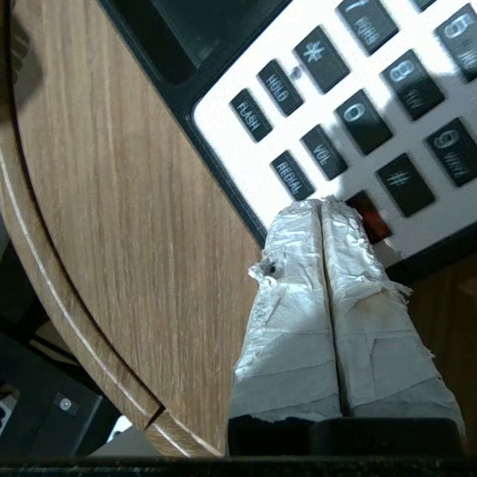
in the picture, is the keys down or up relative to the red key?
Up.
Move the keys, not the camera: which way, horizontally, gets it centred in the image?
Left.
